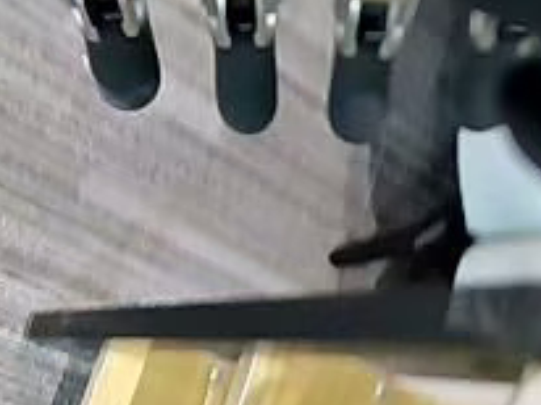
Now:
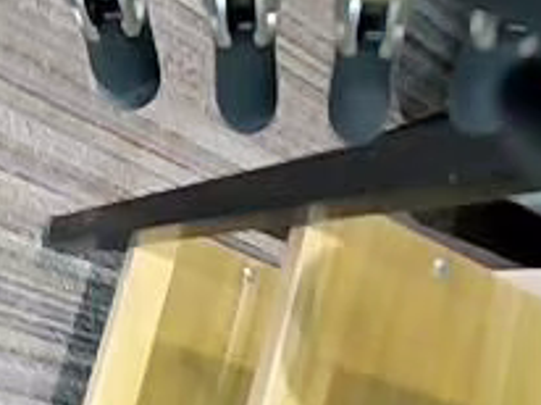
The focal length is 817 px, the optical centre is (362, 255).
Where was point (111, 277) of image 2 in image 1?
[86, 369]
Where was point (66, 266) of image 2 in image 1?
[45, 359]
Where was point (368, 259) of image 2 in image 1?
[312, 384]
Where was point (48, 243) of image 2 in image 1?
[29, 336]
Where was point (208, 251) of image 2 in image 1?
[177, 355]
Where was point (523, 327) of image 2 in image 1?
out of view
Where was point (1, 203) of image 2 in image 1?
out of view
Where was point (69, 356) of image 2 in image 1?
out of view
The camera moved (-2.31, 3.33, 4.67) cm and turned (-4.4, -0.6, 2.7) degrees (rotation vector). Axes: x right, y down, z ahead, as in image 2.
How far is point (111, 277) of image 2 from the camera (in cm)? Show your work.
Same point in image 1: (86, 369)
Lens distortion: small
With the camera's turn undone = (86, 369) rotated by (4.4, 0.6, -2.7) degrees = (102, 318)
Shift in y = 318 - 277 = 41 px
Pixels from centre = 318 - 255 = 63 px
Depth = (focal length · move down - pixels from centre · move ahead) / shift = (817 · 3.33 - 63 · 4.67) / 41 = (2720.61 - 294.21) / 41 = 2426.4 / 41 = 59.2 cm
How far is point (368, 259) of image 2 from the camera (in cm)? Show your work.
Same point in image 1: (312, 384)
Lens distortion: small
With the camera's turn undone = (312, 384) rotated by (4.4, 0.6, -2.7) degrees = (326, 322)
Shift in y = 322 - 259 = 63 px
Pixels from centre = 322 - 255 = 67 px
Depth = (focal length · move down - pixels from centre · move ahead) / shift = (817 · 3.33 - 67 · 4.67) / 63 = (2720.61 - 312.89) / 63 = 2407.72 / 63 = 38.2 cm
